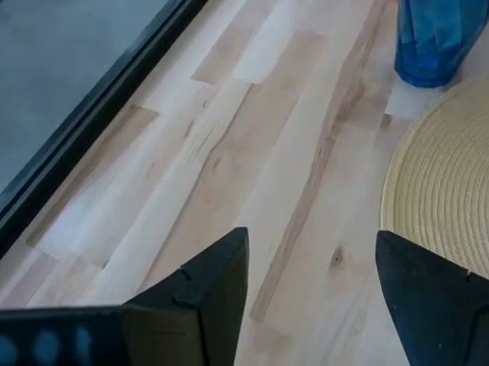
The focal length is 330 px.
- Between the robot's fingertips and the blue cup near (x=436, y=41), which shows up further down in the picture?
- The robot's fingertips.
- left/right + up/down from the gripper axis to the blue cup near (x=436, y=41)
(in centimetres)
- 12 centimetres to the right / 8 centimetres up.
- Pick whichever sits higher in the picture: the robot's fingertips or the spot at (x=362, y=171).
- The spot at (x=362, y=171).
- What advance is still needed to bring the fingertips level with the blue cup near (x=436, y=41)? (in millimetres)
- 220 millimetres.
